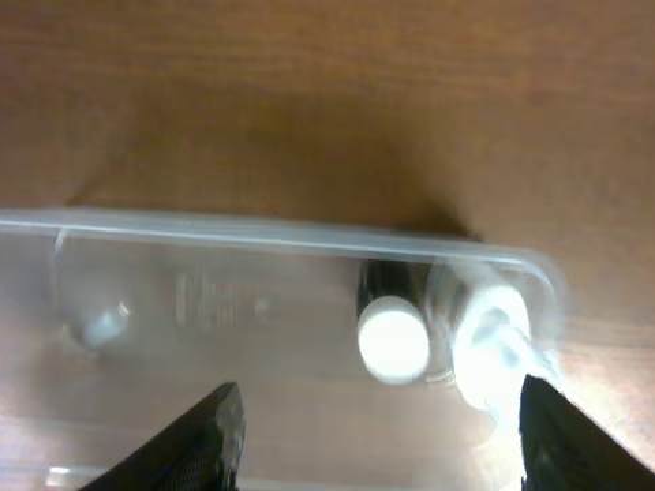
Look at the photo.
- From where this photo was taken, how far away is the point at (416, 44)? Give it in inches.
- About 10.6 in.
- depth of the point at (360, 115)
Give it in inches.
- About 11.0 in.
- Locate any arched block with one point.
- Not in the image.
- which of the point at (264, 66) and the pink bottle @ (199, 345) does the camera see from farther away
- Not in frame.
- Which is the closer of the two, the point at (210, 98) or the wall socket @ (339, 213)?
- Not in this picture.
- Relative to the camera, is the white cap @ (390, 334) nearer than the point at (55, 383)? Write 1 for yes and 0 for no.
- 1
